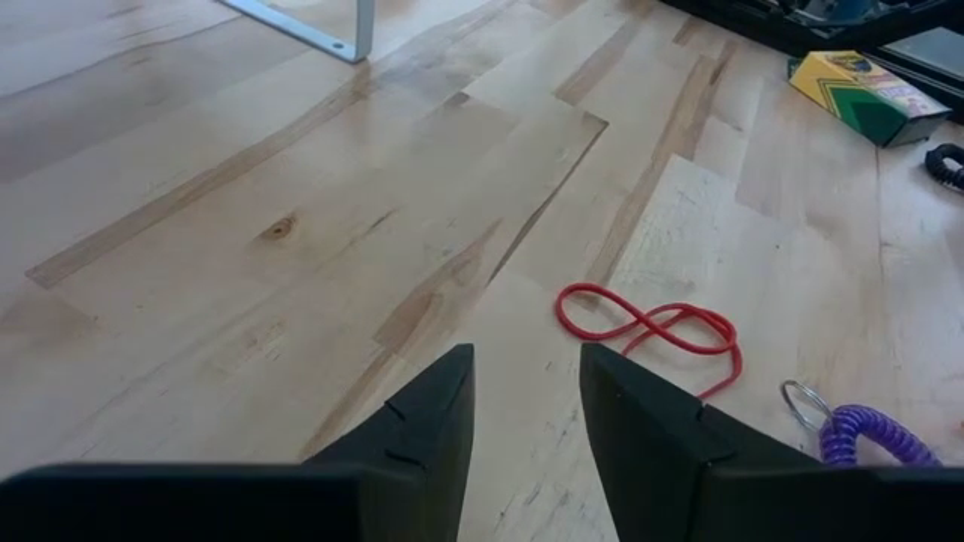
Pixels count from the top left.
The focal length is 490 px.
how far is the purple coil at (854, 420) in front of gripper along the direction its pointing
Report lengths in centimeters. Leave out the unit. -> 5.7
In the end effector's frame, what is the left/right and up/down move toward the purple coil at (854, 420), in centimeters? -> right by 12.9, then down by 5.9
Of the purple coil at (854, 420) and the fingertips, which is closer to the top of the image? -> the fingertips
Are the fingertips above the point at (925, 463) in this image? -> yes
